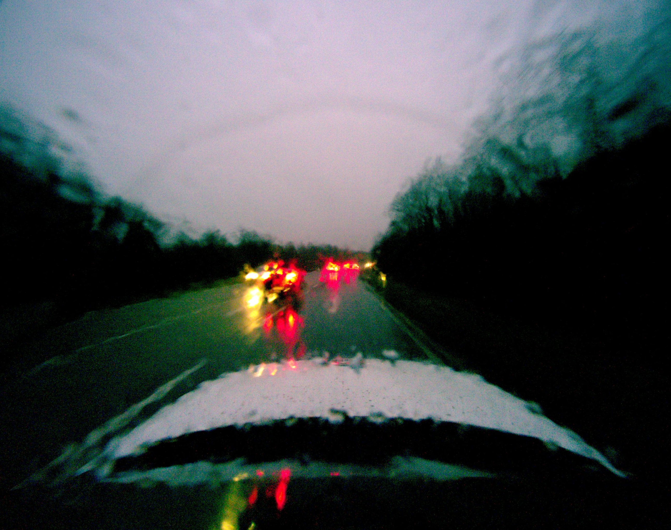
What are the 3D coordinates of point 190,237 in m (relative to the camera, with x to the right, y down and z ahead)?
(-18.14, -3.11, 30.44)

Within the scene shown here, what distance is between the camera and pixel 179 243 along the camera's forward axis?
2965 centimetres

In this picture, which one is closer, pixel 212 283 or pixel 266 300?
pixel 266 300

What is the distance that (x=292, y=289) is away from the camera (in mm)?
11572

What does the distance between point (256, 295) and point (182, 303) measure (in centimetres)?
316

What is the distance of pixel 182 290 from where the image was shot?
672 inches

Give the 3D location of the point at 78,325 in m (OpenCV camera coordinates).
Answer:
(-7.04, 1.64, 6.75)

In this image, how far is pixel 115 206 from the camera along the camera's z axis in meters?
30.5

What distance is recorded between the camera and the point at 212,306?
10016 mm

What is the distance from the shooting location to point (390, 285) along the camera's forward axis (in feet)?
55.4

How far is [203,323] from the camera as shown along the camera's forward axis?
6790 mm

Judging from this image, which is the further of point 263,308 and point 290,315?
point 290,315

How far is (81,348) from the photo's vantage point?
16.2 ft

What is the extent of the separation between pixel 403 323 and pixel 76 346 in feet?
22.8

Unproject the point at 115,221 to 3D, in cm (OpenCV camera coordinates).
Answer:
(-2745, -511, 3069)

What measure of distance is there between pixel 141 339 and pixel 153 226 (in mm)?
35074

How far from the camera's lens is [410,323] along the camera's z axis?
6.76 metres

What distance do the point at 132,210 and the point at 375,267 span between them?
32819mm

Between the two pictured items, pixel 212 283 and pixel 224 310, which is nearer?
pixel 224 310

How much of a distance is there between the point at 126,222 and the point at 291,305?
107 feet

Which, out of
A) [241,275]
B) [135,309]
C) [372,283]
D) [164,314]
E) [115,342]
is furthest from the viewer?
[241,275]

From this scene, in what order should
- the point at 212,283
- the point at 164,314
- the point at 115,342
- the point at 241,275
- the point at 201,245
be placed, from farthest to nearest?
the point at 241,275 → the point at 201,245 → the point at 212,283 → the point at 164,314 → the point at 115,342

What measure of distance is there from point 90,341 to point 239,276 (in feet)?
104
